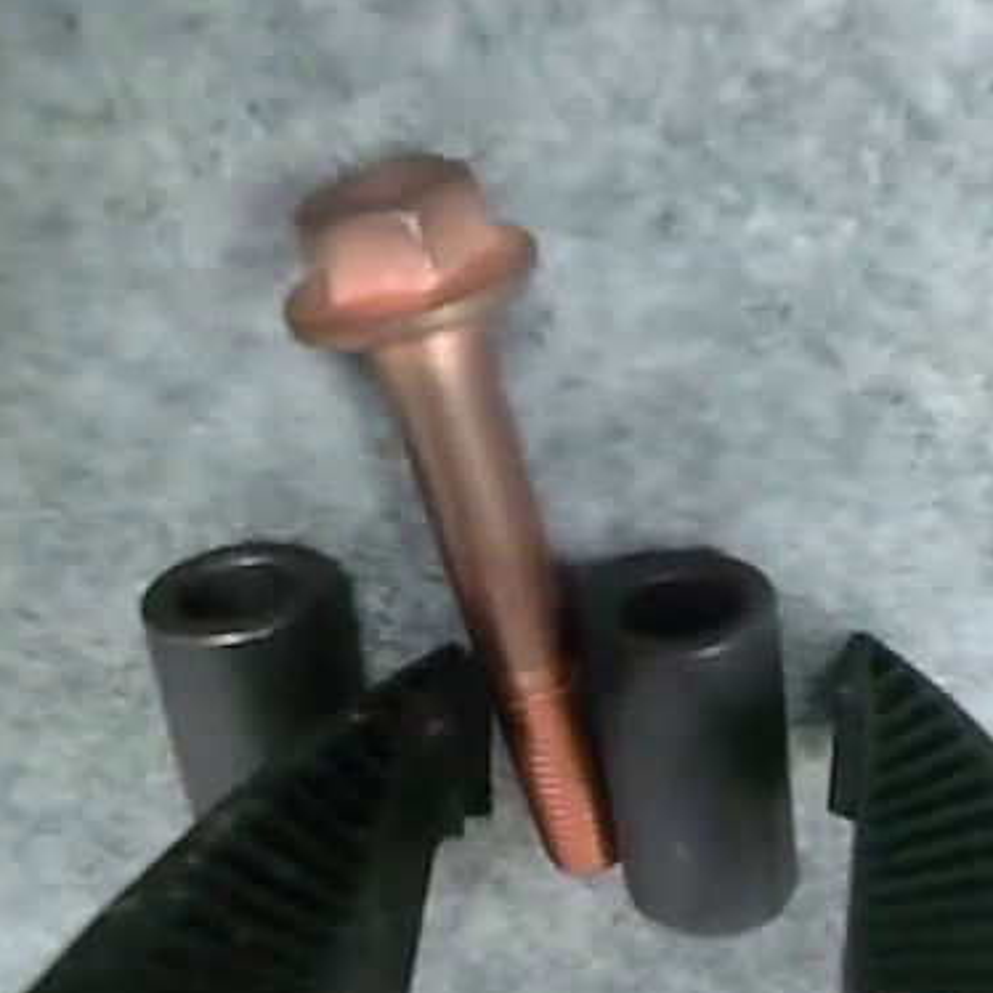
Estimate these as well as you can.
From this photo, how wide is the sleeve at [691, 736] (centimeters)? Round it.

Approximately 2 centimeters.

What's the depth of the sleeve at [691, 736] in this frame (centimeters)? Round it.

Approximately 11 centimeters.

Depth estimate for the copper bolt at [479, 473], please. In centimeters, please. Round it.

Approximately 11 centimeters.

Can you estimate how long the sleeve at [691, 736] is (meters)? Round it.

Approximately 0.04 meters.

